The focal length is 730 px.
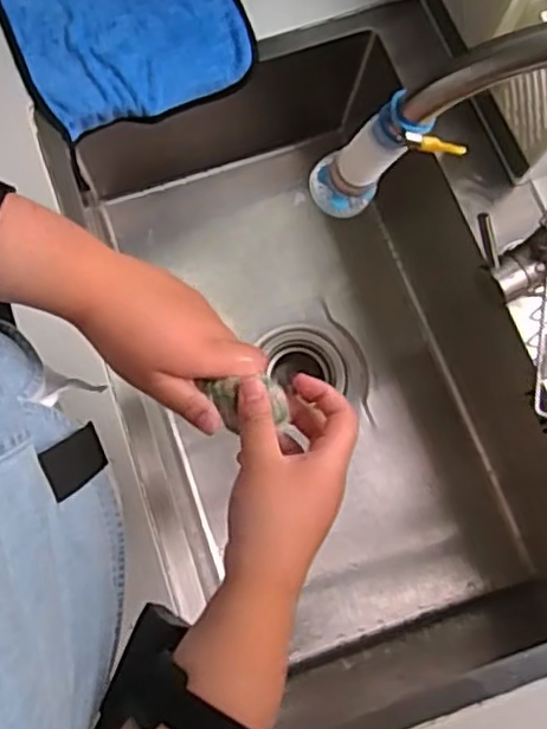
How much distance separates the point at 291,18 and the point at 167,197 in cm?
27.0

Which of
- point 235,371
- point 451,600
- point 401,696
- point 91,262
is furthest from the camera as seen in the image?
point 451,600

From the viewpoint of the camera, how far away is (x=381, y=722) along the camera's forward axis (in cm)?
64.2

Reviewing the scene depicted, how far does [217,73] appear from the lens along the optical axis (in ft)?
2.423

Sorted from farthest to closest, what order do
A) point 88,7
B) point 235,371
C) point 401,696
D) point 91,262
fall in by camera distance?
point 88,7
point 401,696
point 235,371
point 91,262

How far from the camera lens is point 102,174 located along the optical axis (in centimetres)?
84.9

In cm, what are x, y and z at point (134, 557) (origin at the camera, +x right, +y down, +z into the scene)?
(-11.0, 14.8, 57.1)

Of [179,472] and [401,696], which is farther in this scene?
[179,472]

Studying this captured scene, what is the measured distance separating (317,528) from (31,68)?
55.6 cm

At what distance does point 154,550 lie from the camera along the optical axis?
633 millimetres

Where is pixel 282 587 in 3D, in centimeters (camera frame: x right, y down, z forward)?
(0.3, 12.7, 43.8)

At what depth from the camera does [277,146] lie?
3.000 feet

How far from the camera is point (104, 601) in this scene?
45.8cm

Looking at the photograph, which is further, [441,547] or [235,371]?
[441,547]

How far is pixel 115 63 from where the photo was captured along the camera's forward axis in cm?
72.7

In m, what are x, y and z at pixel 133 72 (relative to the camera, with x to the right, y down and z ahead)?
(-0.148, -0.307, 0.728)

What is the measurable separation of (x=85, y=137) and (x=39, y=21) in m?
0.129

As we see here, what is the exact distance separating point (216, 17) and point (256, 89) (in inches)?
3.48

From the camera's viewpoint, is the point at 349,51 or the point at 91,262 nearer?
the point at 91,262

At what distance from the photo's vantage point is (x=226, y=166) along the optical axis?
920mm

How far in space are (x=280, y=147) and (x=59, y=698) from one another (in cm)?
76.9

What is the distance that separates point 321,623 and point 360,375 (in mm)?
280

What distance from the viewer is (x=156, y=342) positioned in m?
0.456
